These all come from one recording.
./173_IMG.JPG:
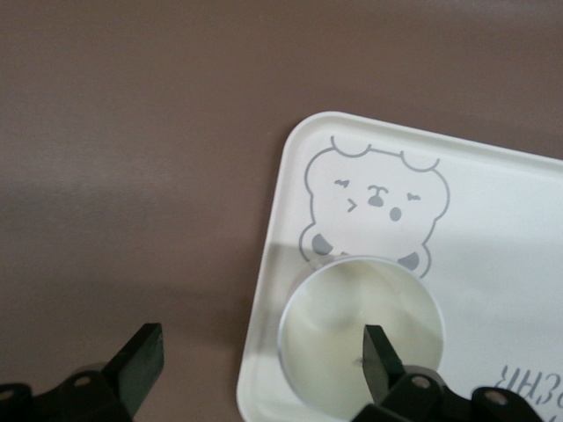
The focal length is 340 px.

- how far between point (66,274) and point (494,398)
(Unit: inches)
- That's roughly 9.7 inches.
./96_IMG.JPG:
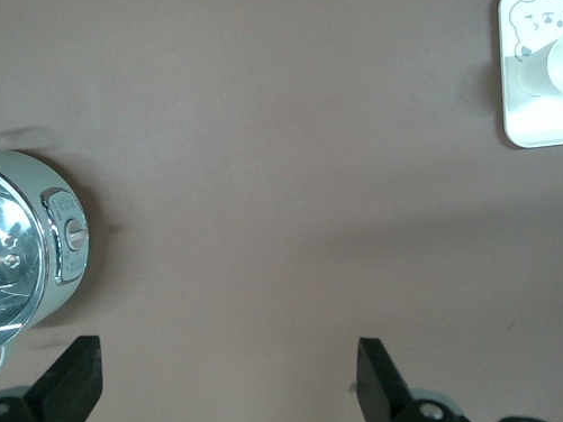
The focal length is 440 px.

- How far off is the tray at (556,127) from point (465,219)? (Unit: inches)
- Straight line: 6.9 inches.
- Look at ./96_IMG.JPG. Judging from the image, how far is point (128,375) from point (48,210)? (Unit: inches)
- About 11.5 inches apart.
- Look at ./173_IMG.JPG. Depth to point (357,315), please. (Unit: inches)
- Somewhere near 9.1 inches.
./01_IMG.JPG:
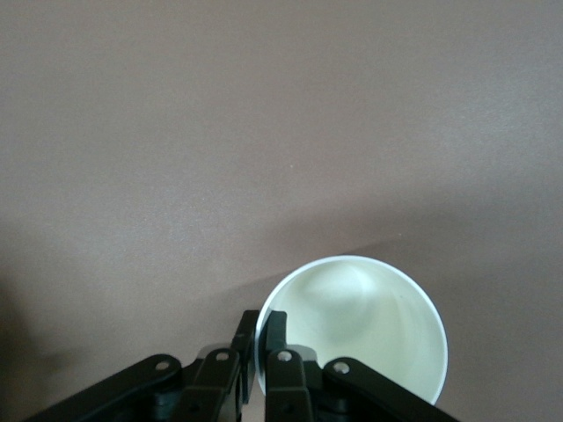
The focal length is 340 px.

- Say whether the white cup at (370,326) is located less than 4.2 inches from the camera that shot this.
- no
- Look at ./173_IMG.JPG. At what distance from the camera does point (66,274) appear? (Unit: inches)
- Point (66,274) sits about 9.0 inches away.
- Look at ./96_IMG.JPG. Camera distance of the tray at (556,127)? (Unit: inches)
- 24.3 inches, roughly.
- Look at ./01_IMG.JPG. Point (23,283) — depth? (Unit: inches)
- 9.0 inches from the camera.
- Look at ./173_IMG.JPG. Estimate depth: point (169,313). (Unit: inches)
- Roughly 9.2 inches from the viewpoint.
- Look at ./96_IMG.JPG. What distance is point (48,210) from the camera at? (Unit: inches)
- 19.8 inches or so.
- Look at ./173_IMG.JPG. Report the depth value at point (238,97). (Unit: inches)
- Point (238,97) sits about 9.3 inches away.
